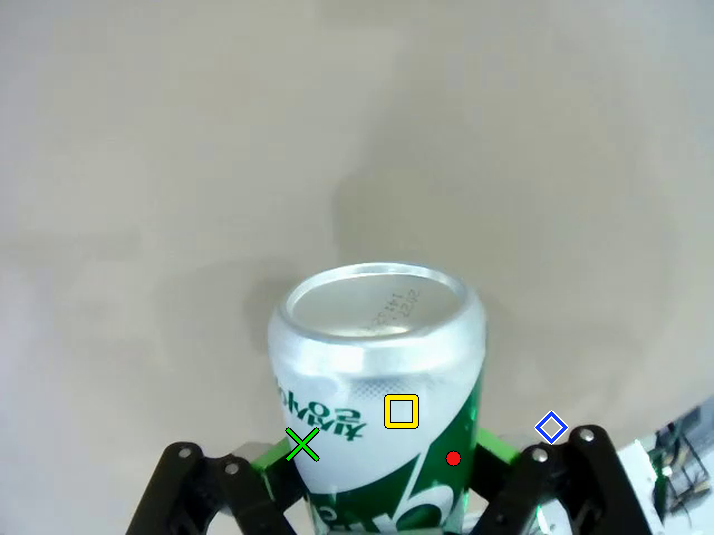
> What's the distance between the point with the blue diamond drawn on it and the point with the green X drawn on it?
22.0 centimetres
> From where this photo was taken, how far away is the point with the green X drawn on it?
9.5 centimetres
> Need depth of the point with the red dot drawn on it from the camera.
9.3 centimetres
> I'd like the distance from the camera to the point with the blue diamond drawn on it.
24.2 centimetres
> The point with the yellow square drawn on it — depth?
8.3 centimetres
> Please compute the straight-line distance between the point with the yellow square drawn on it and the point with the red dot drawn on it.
2.4 centimetres
